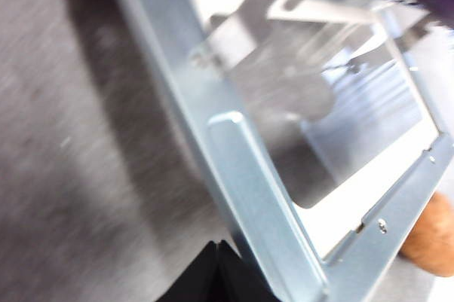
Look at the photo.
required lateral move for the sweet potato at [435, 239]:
Right.
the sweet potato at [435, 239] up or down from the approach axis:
Down.
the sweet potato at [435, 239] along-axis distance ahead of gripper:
14 centimeters.
